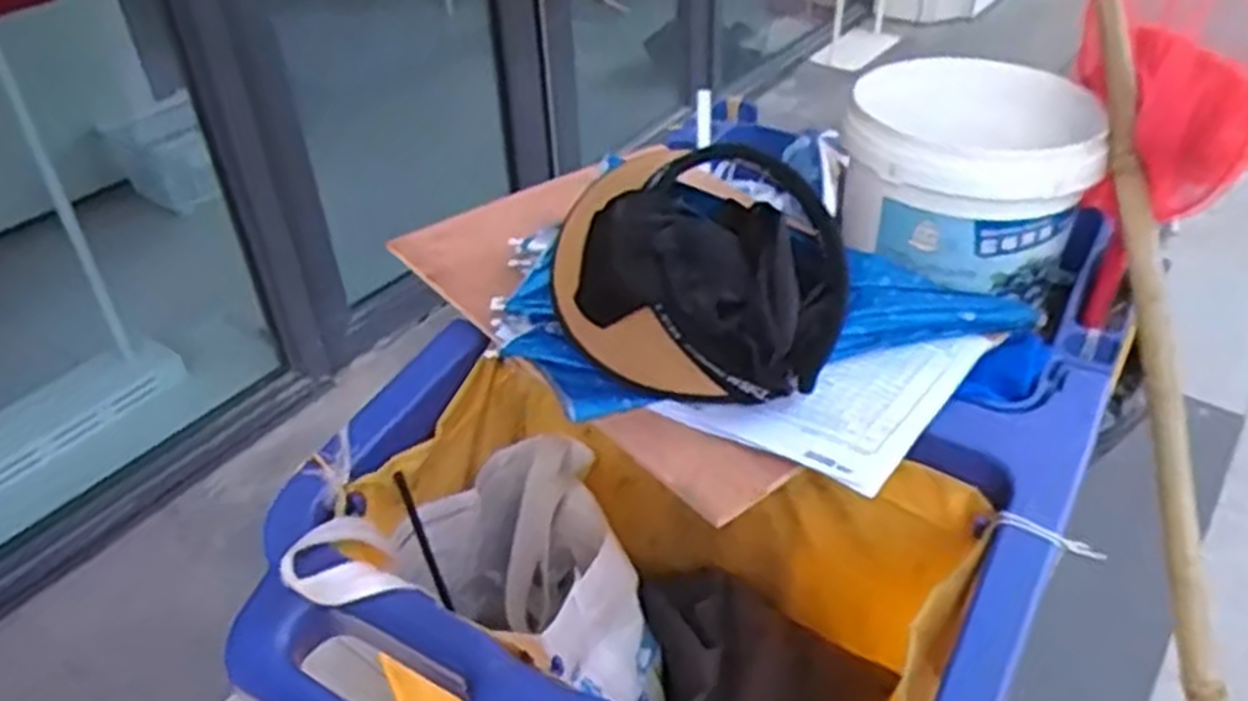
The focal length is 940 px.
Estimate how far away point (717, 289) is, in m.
0.571
